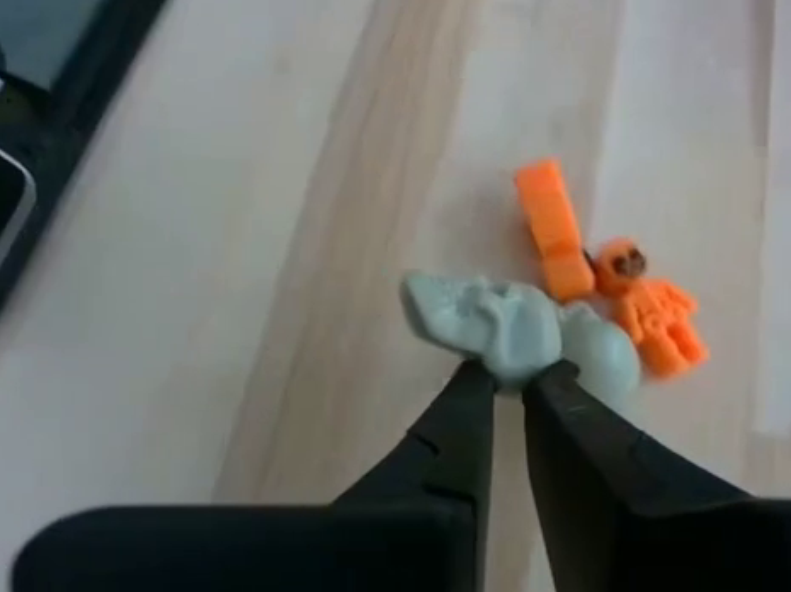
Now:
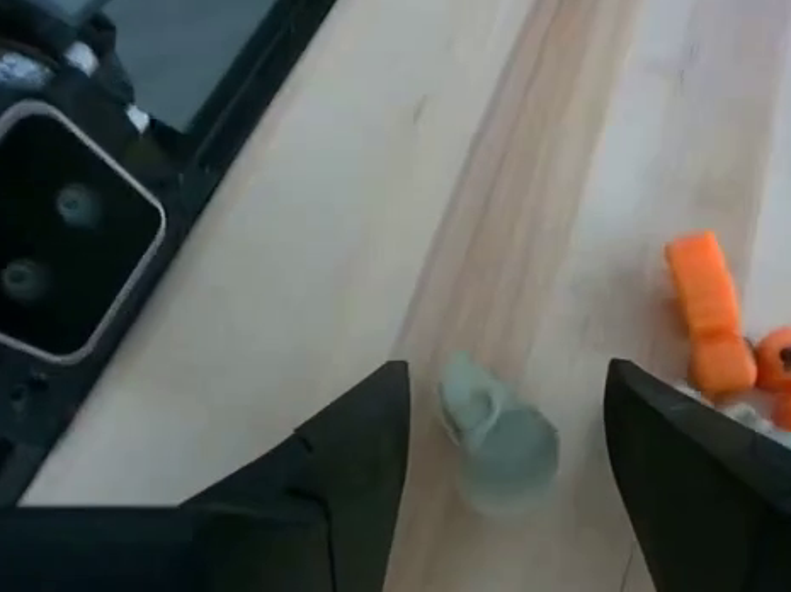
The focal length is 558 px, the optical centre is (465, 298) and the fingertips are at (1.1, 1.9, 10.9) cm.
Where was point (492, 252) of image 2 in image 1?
[366, 185]
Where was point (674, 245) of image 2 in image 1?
[521, 175]
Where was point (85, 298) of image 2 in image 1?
out of view
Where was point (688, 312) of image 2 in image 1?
[535, 231]
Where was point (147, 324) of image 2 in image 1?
[28, 285]
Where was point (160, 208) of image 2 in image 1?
[27, 174]
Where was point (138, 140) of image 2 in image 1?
out of view
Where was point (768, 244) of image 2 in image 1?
[610, 167]
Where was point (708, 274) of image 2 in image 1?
[550, 199]
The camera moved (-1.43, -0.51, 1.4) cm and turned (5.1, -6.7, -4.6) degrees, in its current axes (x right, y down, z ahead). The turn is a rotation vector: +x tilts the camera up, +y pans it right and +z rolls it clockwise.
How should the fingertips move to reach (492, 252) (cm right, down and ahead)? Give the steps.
Match in image 1: (366, 185)
Lens distortion: small
Without the rotation = (366, 185) rotated by (-5.1, 6.7, 4.6) degrees = (440, 232)
Parallax in x = 440 - 492 = -52 px
Pixels from centre = 440 - 465 = -25 px
Depth = (focal length * move right - pixels from centre * move ahead) / parallax = (558 * (-1.43) - (-25) * 1.4) / (-52) = (-797.94 - (-35)) / (-52) = -762.94 / (-52) = 14.7 cm
Right of the camera = (x - centre x) * depth / focal length = (492 - 465) * 14.7 / 558 = 0.7 cm
Down from the camera = (y - centre y) * depth / focal length = (252 - 298) * 14.7 / 558 = -1.2 cm
Offset = (right, down, depth) - fingertips = (0.7, -1.2, 14.7) - (1.1, 1.9, 10.9) = (-0.4, -3.1, 3.8) cm
Between the fingers? no
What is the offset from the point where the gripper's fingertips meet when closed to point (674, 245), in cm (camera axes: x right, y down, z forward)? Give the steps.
Match in image 1: (521, 175)
Lens distortion: small
Without the rotation = (521, 175) rotated by (-5.1, 6.7, 4.6) degrees = (594, 232)
Parallax in x = 594 - 674 = -80 px
Pixels from centre = 594 - 465 = 129 px
Depth = (focal length * move right - pixels from centre * move ahead) / parallax = (558 * (-1.43) - 129 * 1.4) / (-80) = (-797.94 - 180.6) / (-80) = -978.54 / (-80) = 12.2 cm
Right of the camera = (x - centre x) * depth / focal length = (674 - 465) * 12.2 / 558 = 4.6 cm
Down from the camera = (y - centre y) * depth / focal length = (245 - 298) * 12.2 / 558 = -1.2 cm
Offset = (right, down, depth) - fingertips = (4.6, -1.2, 12.2) - (1.1, 1.9, 10.9) = (3.5, -3.1, 1.3) cm
Between the fingers? no
